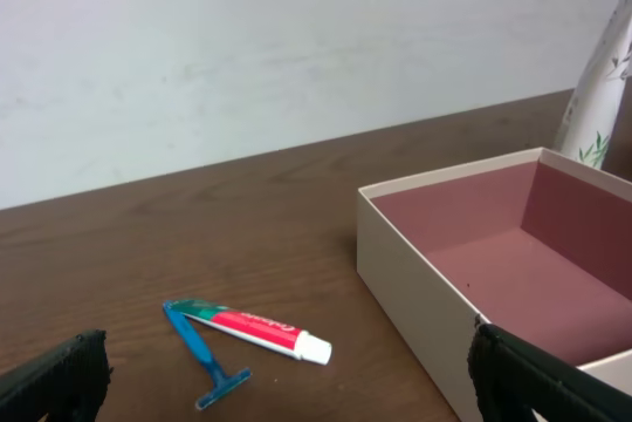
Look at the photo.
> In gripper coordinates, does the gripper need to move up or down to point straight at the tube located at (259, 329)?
Down.
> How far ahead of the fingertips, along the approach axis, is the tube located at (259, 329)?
15.5 centimeters.
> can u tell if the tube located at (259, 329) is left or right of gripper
Left.
